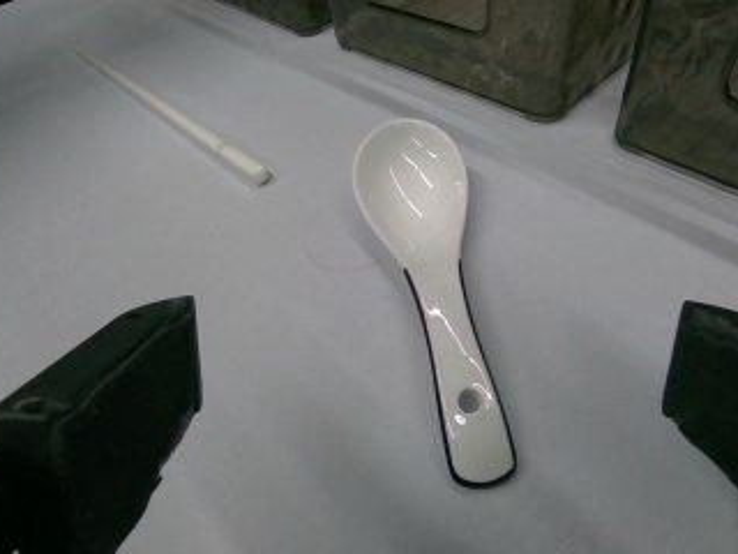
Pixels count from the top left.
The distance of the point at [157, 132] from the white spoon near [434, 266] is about 0.18 m.
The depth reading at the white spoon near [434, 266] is 0.17 m.
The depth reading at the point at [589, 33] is 0.20 m.
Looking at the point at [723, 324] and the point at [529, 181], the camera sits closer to the point at [723, 324].
